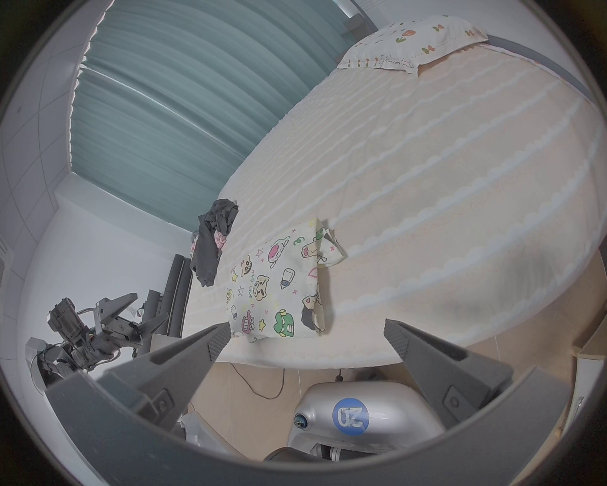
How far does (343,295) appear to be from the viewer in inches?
8.99

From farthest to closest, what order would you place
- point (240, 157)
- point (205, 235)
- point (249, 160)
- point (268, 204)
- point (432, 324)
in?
1. point (240, 157)
2. point (249, 160)
3. point (205, 235)
4. point (268, 204)
5. point (432, 324)

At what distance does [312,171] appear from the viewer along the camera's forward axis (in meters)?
0.42

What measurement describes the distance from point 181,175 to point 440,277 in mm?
2357

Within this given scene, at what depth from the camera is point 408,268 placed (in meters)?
0.18

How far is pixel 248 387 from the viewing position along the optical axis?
2.899ft

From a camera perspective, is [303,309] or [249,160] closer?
[303,309]

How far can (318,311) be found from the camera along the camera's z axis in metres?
0.22

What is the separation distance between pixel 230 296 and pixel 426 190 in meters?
0.46

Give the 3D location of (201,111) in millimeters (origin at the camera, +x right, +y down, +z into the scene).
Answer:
(-952, -1236, 1114)

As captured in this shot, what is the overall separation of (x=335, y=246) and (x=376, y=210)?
87 mm

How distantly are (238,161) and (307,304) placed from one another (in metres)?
1.85

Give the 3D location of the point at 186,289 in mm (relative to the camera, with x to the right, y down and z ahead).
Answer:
(-1717, 668, 2047)

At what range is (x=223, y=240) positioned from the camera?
738mm

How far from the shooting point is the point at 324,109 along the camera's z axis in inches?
21.88

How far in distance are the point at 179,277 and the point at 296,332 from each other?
8.601ft

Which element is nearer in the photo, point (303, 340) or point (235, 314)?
point (303, 340)

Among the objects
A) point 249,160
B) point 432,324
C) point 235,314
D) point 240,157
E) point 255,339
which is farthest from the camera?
point 240,157

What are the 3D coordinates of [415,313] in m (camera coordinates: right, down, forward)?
(0.129, 0.080, 0.155)

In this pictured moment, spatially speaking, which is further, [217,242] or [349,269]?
[217,242]

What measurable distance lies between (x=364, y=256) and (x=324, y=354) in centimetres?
15.9

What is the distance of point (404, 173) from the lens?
0.23m

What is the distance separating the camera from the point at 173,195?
71.38 inches
